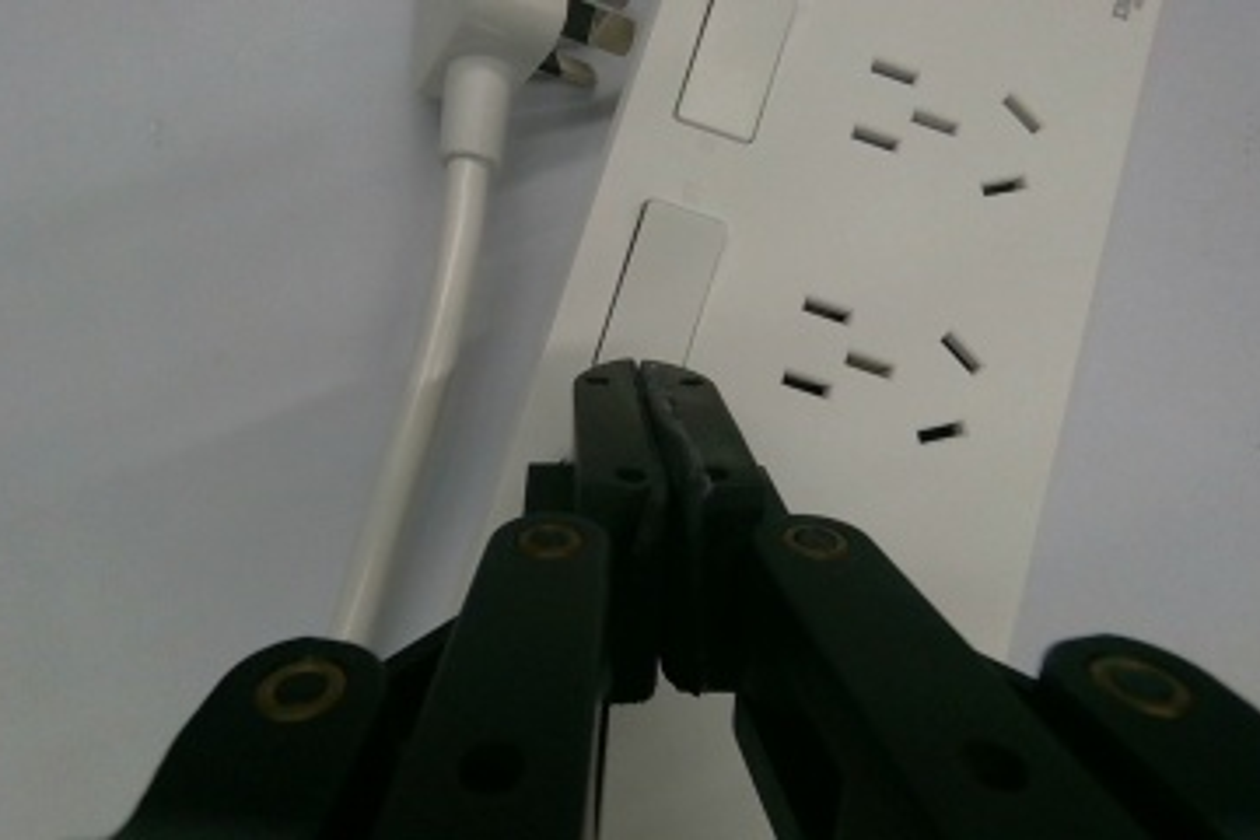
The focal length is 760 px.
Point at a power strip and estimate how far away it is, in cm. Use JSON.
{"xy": [845, 239], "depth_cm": 12.4}
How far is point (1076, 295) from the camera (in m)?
0.12
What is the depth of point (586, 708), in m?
0.05
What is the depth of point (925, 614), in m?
0.07
